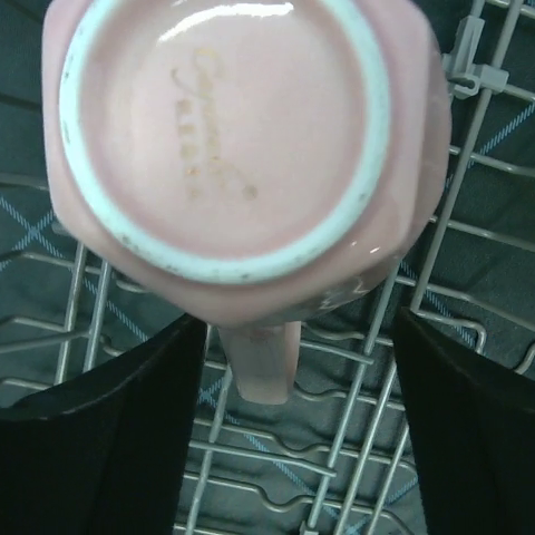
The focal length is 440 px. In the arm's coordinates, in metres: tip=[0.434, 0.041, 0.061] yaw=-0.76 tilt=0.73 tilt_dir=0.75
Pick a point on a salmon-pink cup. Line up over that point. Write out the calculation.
Salmon-pink cup: at (246, 151)
Where the gripper would land: (294, 296)
Gap right in the image: about -0.011 m
Gap up in the image: about 0.049 m
Image right, in the arm's axes = (cos(yaw), sin(yaw)) = (cos(-0.76), sin(-0.76)) = (0.725, -0.689)
Image up, in the arm's axes = (-sin(yaw), cos(yaw)) = (0.689, 0.725)
Move = gap right * image right + gap up * image up = -0.011 * (0.725, -0.689) + 0.049 * (0.689, 0.725) = (0.026, 0.043) m
New position = tip + move = (0.434, 0.041) + (0.026, 0.043) = (0.460, 0.084) m
Distance to move = sqrt(0.026^2 + 0.043^2) = 0.050 m
Lined up already (within 0.02 m)? 0.050 >= 0.02, so no
